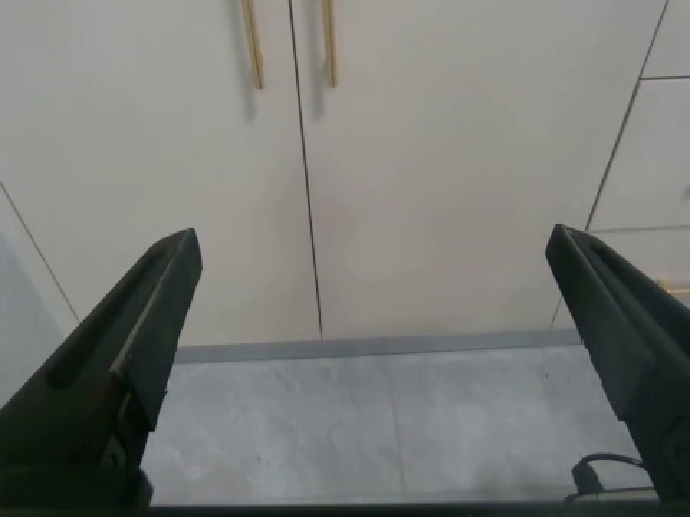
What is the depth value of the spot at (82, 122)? 55.8 cm
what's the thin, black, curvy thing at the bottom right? a cable
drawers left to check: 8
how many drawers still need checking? 8 drawers
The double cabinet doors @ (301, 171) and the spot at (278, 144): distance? 4.8 cm
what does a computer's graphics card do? it handles the work of drawing images and video for the screen.
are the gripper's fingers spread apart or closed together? they're spread wide apart.
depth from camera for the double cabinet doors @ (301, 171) 61.6 cm
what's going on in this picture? a gripper with two dark fingers is facing some pale cabinets with gold-coloured handles, above a grey floor.
